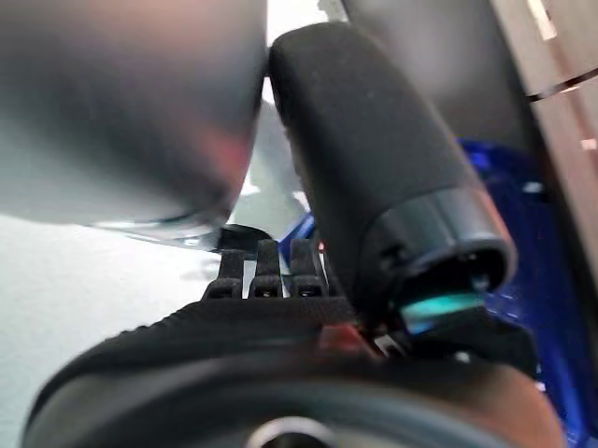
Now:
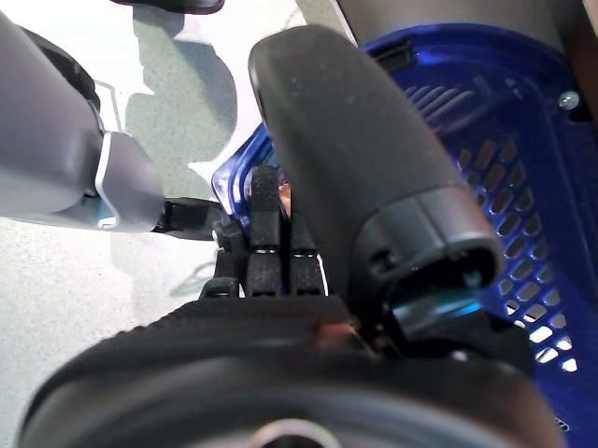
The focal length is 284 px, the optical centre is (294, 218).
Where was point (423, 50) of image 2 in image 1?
hidden
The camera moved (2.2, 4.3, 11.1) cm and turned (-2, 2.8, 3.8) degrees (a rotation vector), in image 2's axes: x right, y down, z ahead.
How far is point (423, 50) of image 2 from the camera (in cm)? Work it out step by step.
Match in image 1: hidden, so can't triangulate
Depth by eye: about 20.7 cm
